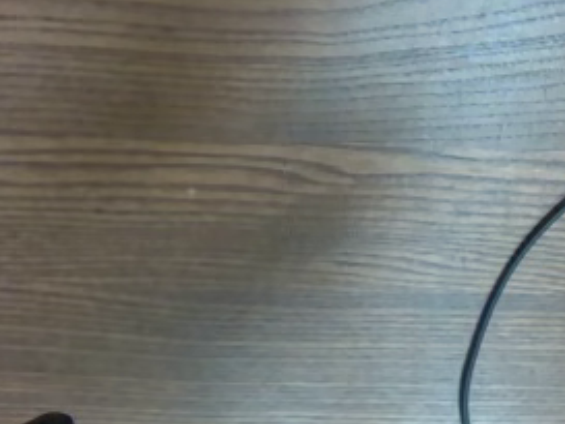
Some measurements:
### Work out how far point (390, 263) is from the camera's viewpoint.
329 millimetres.

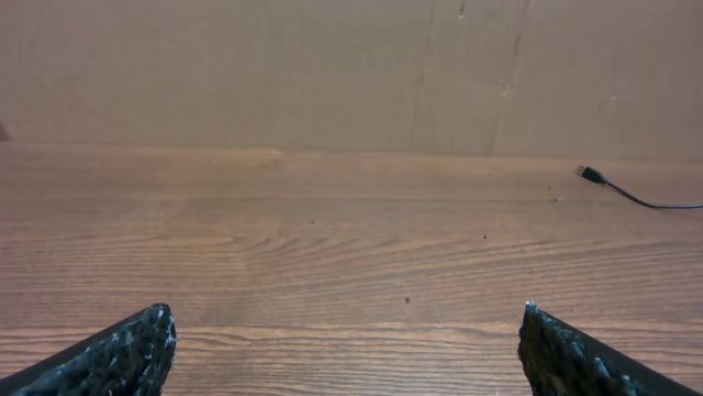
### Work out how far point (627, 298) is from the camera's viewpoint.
347 millimetres.

